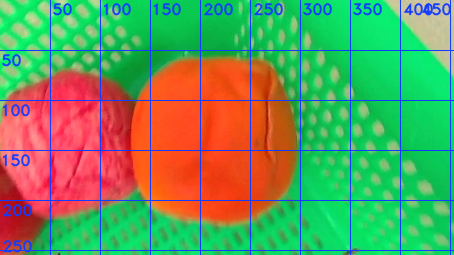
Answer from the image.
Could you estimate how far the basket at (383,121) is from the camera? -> Approx. 114 mm
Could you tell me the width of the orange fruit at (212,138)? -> Approx. 66 mm
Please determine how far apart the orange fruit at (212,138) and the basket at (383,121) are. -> Approx. 56 mm
